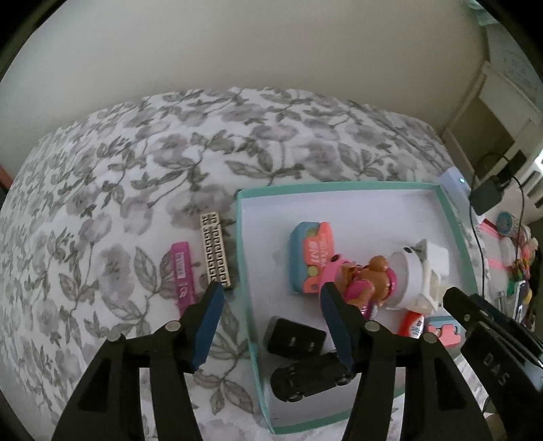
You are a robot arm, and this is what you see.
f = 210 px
Give the depth of point (248, 122) relative to the camera. Measure in inches. Tell me briefly.
Answer: The depth of point (248, 122) is 11.6 in.
Give the depth of point (121, 197) relative to the camera. Measure in inches. Tell me briefly.
Answer: The depth of point (121, 197) is 9.1 in.
Give the depth of point (191, 188) relative to the camera. Measure in inches. Tell me briefly.
Answer: The depth of point (191, 188) is 9.4 in.
Give the depth of point (193, 255) relative to the camera. Measure in inches. Tell me briefly.
Answer: The depth of point (193, 255) is 8.1 in.
